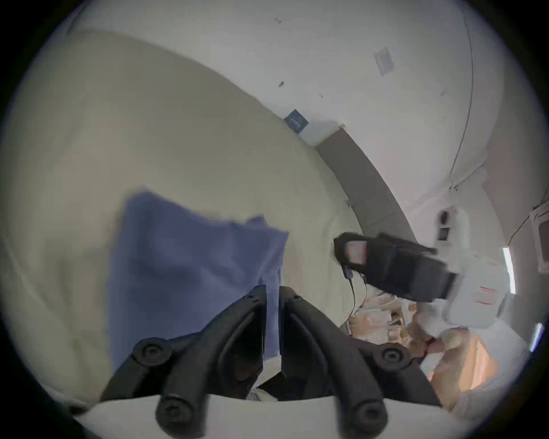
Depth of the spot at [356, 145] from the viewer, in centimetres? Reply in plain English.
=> Its depth is about 101 cm.
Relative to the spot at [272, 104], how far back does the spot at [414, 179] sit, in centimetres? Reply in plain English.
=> Something like 120 cm.
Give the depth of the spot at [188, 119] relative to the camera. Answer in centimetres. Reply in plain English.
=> That's 27 cm.
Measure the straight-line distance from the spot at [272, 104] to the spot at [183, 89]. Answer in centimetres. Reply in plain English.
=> Approximately 80 cm.
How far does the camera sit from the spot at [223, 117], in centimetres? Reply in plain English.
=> Somewhere near 38 cm.
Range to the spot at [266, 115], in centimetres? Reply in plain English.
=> About 74 cm.
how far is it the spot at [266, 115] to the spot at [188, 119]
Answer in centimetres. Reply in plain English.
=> About 59 cm, straight-line.
